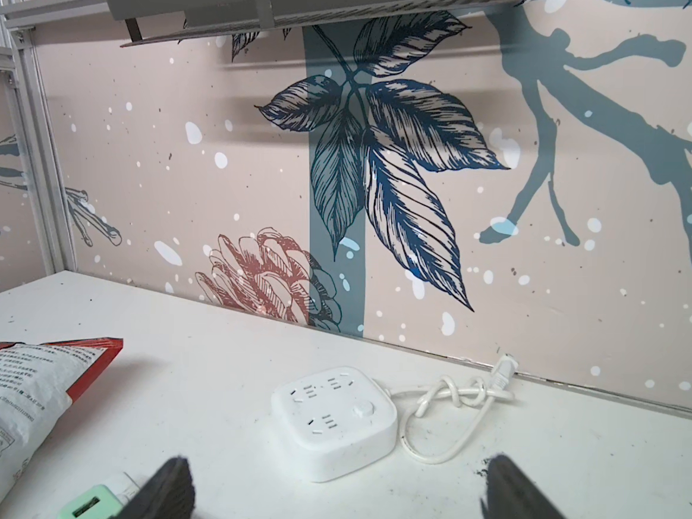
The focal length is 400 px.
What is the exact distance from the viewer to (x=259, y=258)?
2.010 feet

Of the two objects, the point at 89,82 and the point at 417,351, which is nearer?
the point at 417,351

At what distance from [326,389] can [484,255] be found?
0.24 m

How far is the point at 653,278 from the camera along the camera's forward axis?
0.41 metres

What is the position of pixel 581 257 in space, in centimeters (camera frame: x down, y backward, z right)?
(-0.3, -43.5, 25.3)

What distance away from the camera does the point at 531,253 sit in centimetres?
45.5

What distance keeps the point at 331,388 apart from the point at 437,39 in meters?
0.36

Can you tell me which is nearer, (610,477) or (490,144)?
(610,477)

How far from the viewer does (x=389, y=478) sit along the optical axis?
0.33 meters

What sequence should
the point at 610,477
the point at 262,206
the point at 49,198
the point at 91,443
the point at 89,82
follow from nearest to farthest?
the point at 610,477 → the point at 91,443 → the point at 262,206 → the point at 89,82 → the point at 49,198

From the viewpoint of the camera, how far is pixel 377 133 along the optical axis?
49.2cm

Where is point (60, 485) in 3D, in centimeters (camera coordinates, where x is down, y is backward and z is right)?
(16.7, -31.8, -22.6)

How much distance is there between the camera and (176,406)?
40.2cm

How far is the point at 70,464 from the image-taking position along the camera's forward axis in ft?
1.10

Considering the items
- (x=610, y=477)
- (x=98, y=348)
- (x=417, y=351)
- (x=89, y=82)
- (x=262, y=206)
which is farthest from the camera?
(x=89, y=82)

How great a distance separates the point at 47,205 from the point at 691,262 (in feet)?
3.20

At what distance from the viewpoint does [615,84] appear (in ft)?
1.25

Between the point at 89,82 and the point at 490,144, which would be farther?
the point at 89,82

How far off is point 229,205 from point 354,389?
355 mm

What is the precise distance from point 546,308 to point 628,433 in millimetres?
135

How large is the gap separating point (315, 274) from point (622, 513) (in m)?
0.40

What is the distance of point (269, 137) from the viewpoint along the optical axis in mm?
555

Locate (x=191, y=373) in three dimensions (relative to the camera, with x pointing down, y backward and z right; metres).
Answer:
(0.120, -0.452, -0.175)
